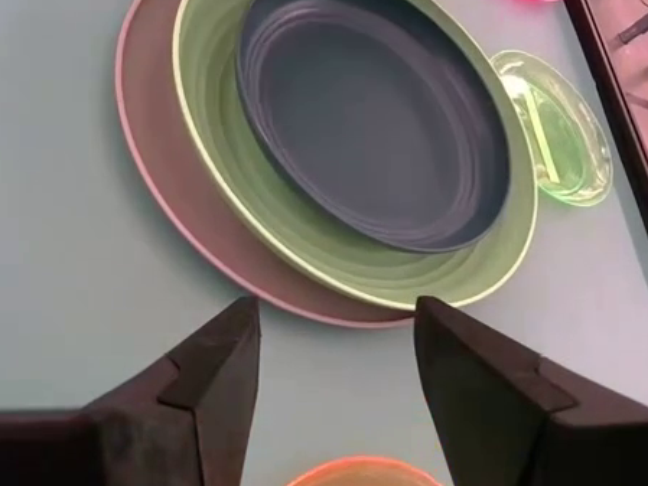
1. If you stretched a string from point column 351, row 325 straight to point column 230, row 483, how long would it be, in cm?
16.2
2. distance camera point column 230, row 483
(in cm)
7.8
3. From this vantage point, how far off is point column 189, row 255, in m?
0.227
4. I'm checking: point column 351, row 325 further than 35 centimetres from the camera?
nope
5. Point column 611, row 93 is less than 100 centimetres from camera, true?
yep
